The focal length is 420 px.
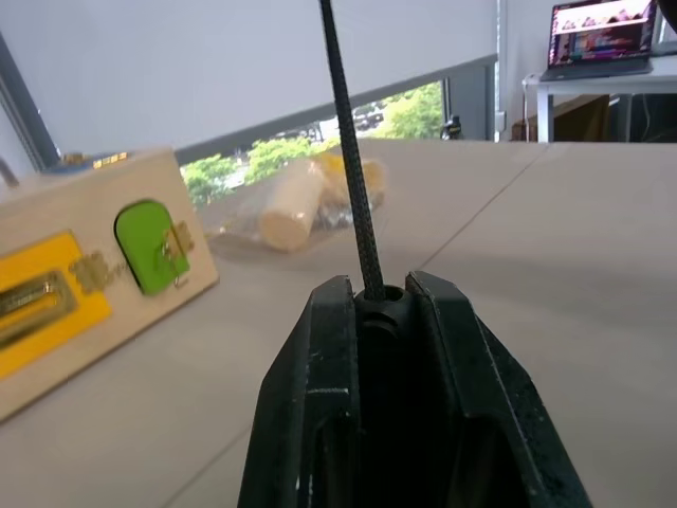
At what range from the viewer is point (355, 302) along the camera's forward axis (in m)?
0.08

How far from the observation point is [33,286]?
26.1 centimetres

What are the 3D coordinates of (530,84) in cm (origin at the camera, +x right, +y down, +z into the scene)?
(57.2, -51.3, 124.3)

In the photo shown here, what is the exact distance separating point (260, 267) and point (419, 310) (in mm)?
333

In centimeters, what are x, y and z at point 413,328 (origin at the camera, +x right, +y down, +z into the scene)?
(1.4, 1.4, 7.8)

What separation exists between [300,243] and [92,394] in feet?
0.70

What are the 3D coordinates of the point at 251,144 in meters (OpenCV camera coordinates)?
(-0.168, -0.213, 0.802)

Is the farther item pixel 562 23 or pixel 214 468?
pixel 562 23

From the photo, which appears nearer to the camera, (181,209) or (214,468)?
(214,468)

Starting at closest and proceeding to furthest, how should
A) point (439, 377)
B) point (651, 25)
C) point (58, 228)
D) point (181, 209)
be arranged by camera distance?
point (439, 377), point (58, 228), point (181, 209), point (651, 25)

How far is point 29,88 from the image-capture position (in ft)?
1.80

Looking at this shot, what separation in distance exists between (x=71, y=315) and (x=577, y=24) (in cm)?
148.2

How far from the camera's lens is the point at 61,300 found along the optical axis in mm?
275

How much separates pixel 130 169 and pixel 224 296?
126 mm

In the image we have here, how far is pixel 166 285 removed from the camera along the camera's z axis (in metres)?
0.33

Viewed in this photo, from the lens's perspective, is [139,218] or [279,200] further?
[279,200]

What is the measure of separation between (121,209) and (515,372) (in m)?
0.30

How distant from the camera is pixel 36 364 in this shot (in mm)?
269

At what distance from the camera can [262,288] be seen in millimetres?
364

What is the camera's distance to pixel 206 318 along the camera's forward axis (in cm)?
33.5

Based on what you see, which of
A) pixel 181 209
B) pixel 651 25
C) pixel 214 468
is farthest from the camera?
pixel 651 25

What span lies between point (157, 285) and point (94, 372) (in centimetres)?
7.4

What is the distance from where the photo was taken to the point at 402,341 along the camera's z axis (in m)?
0.08
